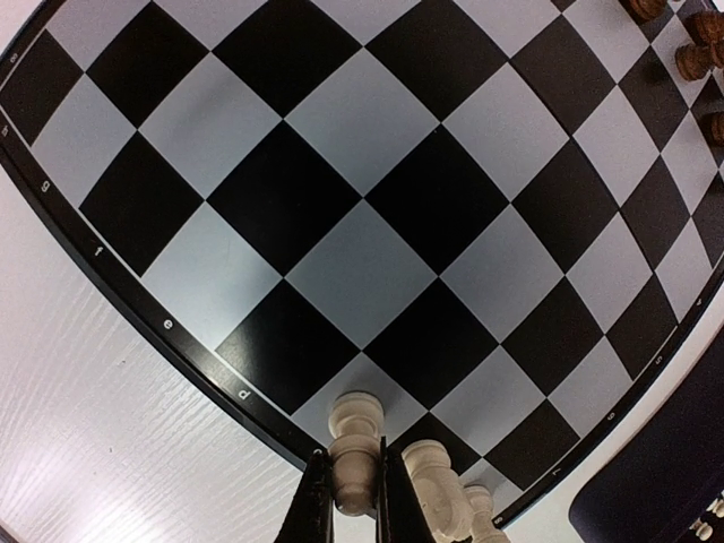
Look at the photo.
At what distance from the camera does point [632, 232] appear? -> Approximately 11.5 centimetres.
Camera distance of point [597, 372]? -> Approximately 12.3 centimetres.
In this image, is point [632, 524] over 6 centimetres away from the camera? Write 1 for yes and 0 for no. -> 1
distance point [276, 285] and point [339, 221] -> Approximately 2.6 centimetres.
